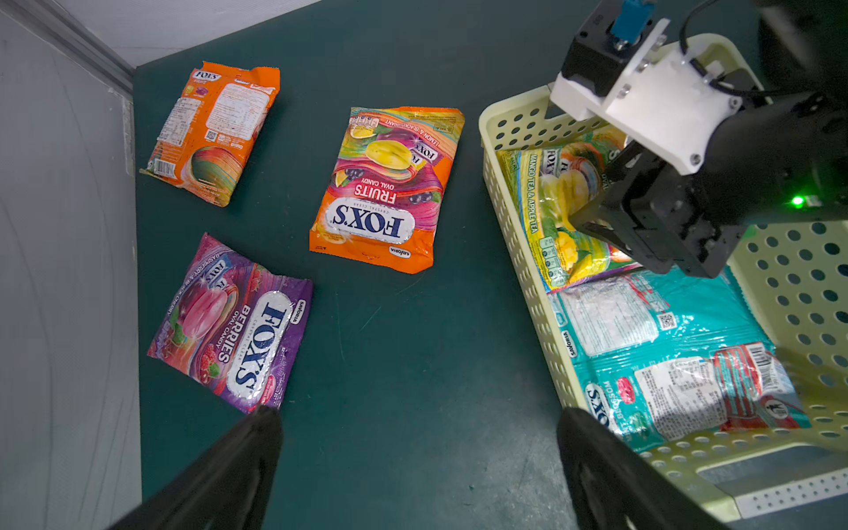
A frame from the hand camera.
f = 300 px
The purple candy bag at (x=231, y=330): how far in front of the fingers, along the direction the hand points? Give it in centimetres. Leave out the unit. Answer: 16.2
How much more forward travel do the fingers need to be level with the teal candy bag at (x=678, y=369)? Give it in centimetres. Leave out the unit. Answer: 12.4
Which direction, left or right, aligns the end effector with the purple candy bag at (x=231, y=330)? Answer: left
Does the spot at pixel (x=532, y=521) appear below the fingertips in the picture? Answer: yes
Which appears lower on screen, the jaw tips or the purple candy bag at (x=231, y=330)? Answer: the jaw tips
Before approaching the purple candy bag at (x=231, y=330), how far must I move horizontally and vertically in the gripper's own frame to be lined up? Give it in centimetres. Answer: 18.1 to the left / 10.0 down
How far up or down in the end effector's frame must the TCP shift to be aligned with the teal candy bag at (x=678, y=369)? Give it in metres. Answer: 0.108 down
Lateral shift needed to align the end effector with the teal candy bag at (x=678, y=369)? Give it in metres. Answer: 0.223 to the right
